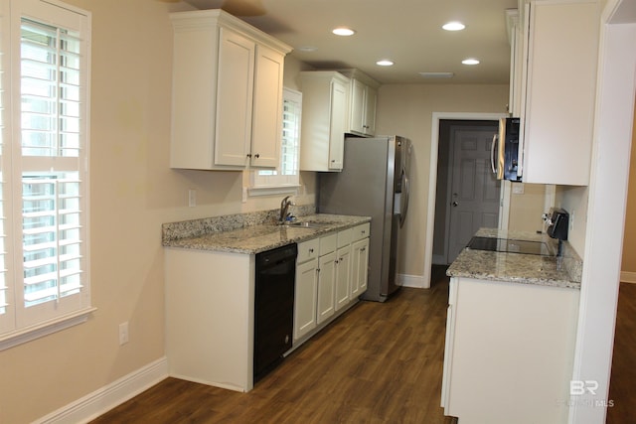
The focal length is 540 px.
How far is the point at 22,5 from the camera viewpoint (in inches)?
91.2

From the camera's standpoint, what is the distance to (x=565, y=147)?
2611mm

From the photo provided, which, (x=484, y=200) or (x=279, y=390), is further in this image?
(x=484, y=200)

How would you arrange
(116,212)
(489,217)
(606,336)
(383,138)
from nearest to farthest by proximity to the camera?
(606,336), (116,212), (383,138), (489,217)

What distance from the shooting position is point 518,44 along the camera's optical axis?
10.4ft

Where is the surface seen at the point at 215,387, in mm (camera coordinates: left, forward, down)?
(633, 3342, 1082)

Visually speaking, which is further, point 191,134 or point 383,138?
point 383,138

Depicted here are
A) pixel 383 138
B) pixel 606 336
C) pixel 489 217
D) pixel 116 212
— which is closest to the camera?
pixel 606 336

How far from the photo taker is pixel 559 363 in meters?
2.62

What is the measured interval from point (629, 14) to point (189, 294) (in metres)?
2.72

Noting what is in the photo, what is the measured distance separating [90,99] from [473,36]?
8.89 feet

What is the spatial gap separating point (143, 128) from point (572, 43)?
232 cm

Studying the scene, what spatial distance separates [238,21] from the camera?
337cm

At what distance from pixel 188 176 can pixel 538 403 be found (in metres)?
2.44

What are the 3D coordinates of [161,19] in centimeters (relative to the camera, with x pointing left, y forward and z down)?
(93, 324, -115)

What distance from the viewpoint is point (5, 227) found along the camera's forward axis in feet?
7.57

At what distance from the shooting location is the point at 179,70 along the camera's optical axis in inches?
132

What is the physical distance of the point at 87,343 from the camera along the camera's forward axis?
2857 mm

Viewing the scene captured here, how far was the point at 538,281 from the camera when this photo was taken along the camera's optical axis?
262 centimetres

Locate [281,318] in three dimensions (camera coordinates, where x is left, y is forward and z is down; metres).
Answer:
(0.24, 3.65, 0.71)

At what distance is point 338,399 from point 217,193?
5.45 ft

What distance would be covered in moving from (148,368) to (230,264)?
32.5 inches
